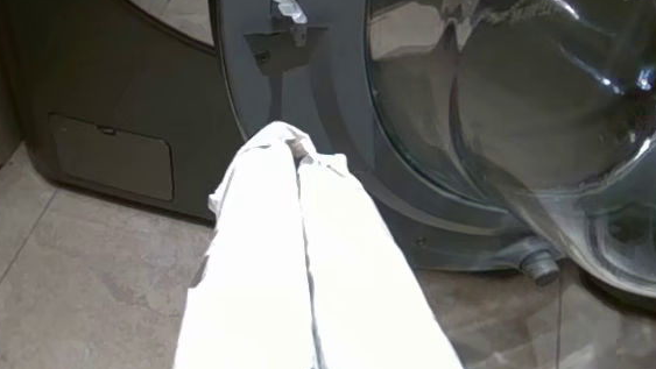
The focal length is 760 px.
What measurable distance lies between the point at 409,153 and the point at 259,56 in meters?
0.128

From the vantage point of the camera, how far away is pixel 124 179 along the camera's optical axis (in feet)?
3.275

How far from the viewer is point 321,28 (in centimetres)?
39.4

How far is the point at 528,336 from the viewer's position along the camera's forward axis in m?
0.971

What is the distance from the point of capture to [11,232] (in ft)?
3.282

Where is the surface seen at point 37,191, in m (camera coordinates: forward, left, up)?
(1.052, 0.419, -0.009)

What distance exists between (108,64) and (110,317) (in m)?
0.316

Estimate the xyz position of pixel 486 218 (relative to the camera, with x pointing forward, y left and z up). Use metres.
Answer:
(0.537, -0.104, -0.023)

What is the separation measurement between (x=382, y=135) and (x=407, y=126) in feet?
0.057

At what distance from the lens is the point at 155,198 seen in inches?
39.79

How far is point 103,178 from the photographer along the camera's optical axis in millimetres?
1004

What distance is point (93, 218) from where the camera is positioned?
40.53 inches

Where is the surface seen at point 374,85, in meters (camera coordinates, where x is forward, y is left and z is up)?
(0.437, -0.024, 0.056)

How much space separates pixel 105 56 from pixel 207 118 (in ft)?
0.444

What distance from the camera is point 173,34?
79.1cm

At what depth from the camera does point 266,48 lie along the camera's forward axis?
393 millimetres
